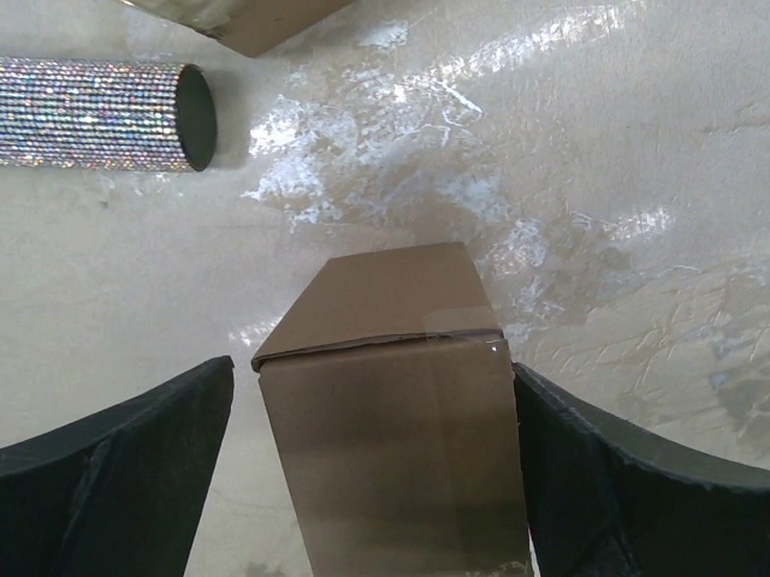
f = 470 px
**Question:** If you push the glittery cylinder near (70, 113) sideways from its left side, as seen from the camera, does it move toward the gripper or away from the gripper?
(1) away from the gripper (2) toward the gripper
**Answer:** (2) toward the gripper

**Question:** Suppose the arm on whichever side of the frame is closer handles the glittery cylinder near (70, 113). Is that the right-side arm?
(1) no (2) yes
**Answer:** (1) no

